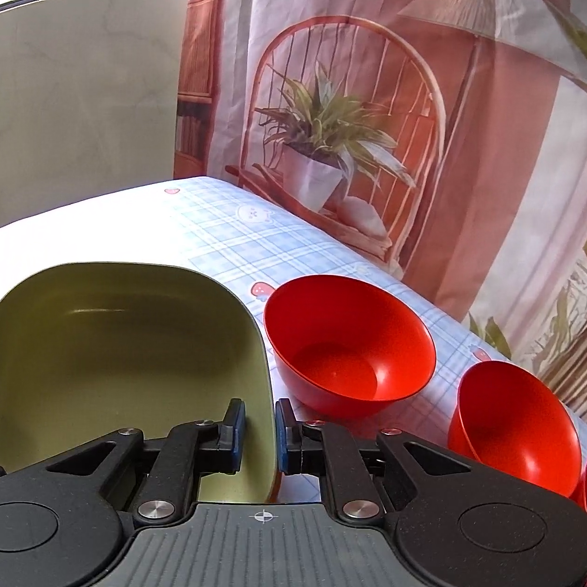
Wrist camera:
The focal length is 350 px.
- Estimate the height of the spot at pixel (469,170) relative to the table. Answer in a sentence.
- Its height is 14.2 centimetres.
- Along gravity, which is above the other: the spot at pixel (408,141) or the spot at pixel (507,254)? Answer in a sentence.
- It's the spot at pixel (408,141).
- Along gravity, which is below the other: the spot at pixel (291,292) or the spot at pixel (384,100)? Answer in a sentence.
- The spot at pixel (291,292) is lower.
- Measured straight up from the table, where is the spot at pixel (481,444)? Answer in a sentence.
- It's 0.0 centimetres up.
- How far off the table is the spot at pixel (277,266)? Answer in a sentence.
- Its height is 0.0 centimetres.
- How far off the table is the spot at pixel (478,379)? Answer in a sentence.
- It's 4.3 centimetres up.
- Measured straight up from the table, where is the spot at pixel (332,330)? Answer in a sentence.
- It's 1.6 centimetres up.
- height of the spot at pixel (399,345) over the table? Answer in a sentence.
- It's 3.2 centimetres up.
